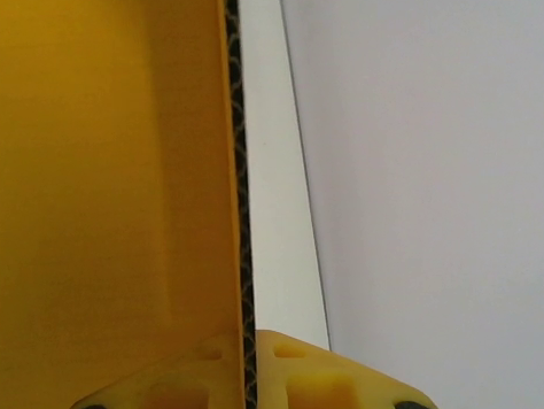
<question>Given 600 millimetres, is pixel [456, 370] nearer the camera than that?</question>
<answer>yes</answer>
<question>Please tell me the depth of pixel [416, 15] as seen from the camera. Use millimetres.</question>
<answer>About 420 millimetres.</answer>
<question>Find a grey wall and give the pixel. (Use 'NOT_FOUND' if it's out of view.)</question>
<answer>[447, 139]</answer>
